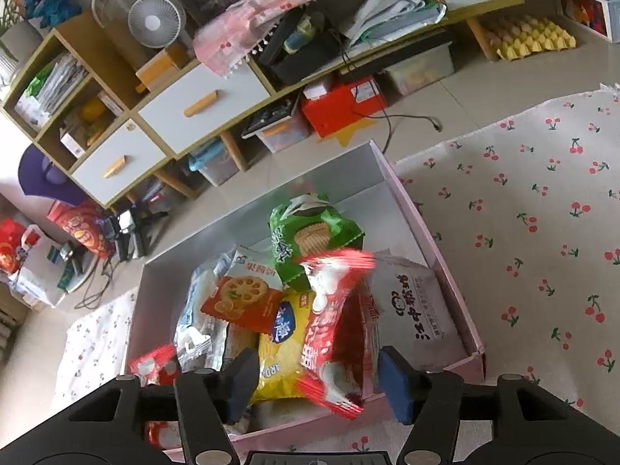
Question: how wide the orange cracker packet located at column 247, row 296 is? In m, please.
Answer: approx. 0.045 meters

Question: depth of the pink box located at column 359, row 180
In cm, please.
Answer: approx. 29.4 centimeters

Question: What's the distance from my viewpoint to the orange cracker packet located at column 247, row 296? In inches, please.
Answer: approx. 9.4 inches

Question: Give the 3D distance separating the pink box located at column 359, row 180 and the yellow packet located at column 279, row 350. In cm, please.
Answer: approx. 15.8 centimeters

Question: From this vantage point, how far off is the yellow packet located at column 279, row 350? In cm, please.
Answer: approx. 21.8 centimeters

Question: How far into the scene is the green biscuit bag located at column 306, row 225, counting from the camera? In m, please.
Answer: approx. 0.222 meters

